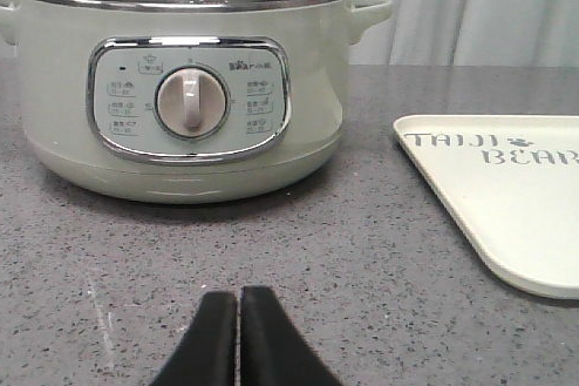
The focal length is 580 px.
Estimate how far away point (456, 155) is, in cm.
47.5
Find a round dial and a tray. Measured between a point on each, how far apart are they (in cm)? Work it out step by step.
Round dial: pixel (191, 97), depth: about 32.0 cm
Tray: pixel (530, 185), depth: about 42.4 cm
Gap in the image plane: about 24.4 cm
Depth gap = 42.4 - 32.0 = 10.4 cm
Total distance = sqrt(gap in the image plane^2 + depth gap^2) = sqrt(24.4^2 + 10.4^2) = 26.5 cm
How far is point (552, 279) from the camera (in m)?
0.31
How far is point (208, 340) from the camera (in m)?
0.09
